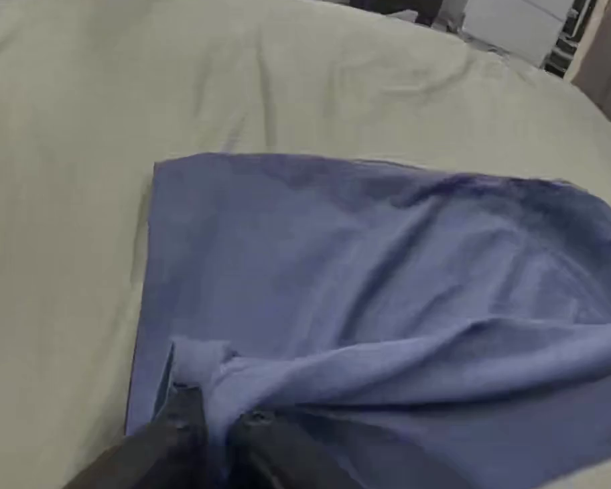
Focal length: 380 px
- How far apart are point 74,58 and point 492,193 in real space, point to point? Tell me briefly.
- ~0.560m
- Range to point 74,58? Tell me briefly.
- It's roughly 0.410m from the lens.
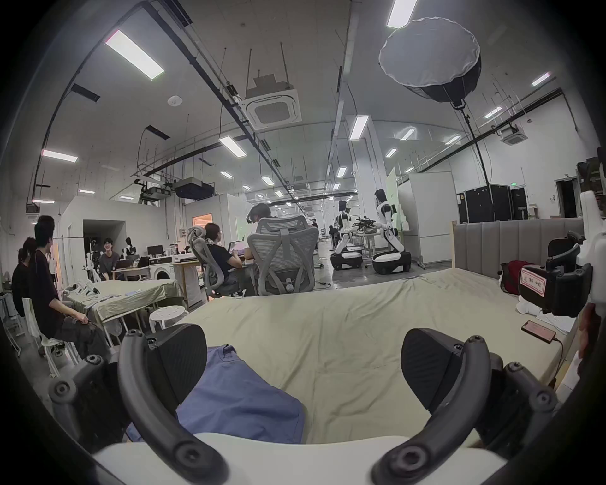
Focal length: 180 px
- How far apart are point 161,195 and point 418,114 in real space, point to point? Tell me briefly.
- ~10.396m
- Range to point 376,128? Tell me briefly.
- It's roughly 5.712m from the lens.
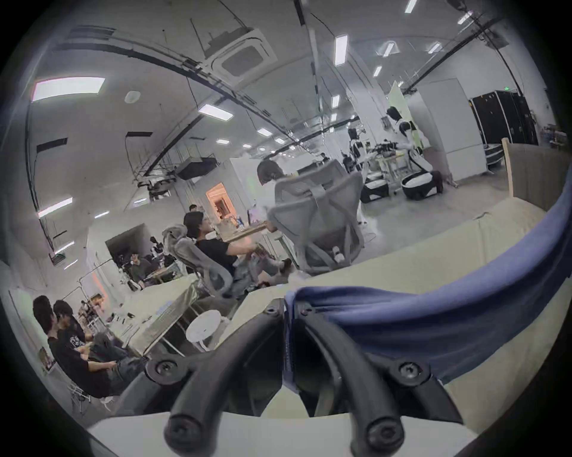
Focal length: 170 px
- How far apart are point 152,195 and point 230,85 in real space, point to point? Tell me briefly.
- ~5.635m
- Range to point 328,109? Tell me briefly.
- It's roughly 5.843m from the lens.
